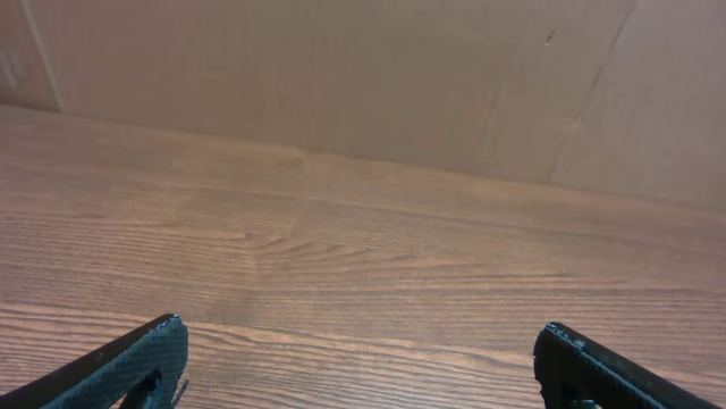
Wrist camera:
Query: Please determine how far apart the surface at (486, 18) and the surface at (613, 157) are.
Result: 33.2 cm
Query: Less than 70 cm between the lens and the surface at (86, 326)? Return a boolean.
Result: true
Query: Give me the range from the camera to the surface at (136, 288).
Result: 30.6 cm
